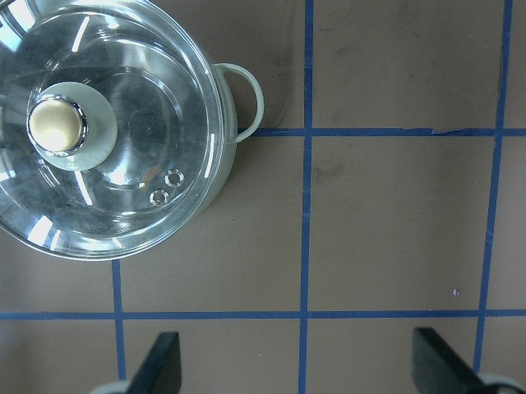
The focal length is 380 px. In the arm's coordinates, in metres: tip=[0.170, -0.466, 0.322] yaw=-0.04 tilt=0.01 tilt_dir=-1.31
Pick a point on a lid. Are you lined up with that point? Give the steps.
Lid: pixel (124, 180)
Spot straight below the gripper: (275, 218)
Error right in the picture ~ -0.146 m
Error up in the picture ~ 0.056 m
Picture right, in the arm's axes = (cos(yaw), sin(yaw)) = (cos(-0.04), sin(-0.04)) = (0.999, -0.040)
Picture up, in the arm's axes = (-sin(yaw), cos(yaw)) = (0.040, 0.999)
Move = error right * picture right + error up * picture up = -0.146 * (0.999, -0.040) + 0.056 * (0.040, 0.999) = (-0.144, 0.062) m
New position = tip + move = (0.170, -0.466) + (-0.144, 0.062) = (0.026, -0.404) m
Distance to move = sqrt((-0.144)**2 + 0.062**2) = 0.157 m
Lined up (within 0.02 m)? 0.157 >= 0.02, so no
